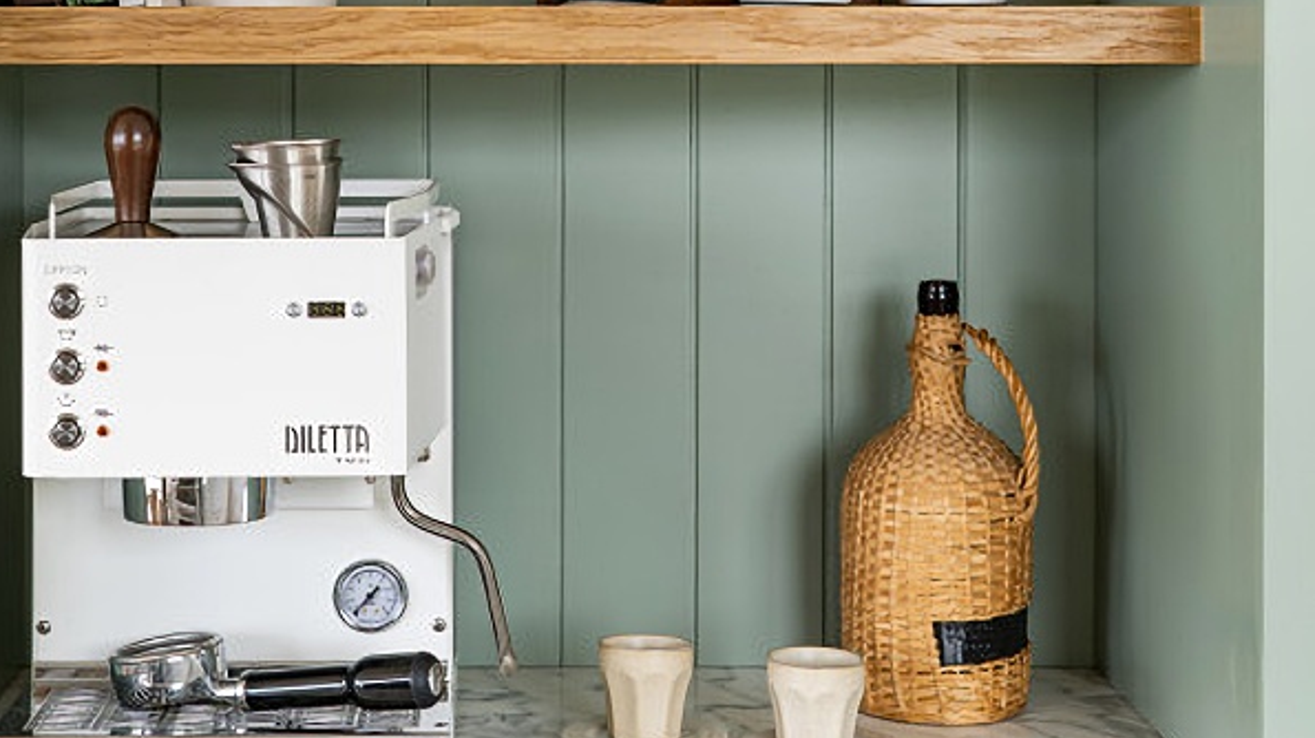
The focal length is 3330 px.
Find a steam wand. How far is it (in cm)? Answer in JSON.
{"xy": [478, 557], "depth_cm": 201.3}
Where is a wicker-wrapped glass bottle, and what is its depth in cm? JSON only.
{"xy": [940, 540], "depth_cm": 216.0}
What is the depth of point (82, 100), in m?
2.306
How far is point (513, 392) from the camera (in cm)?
231.7
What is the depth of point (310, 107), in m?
2.309
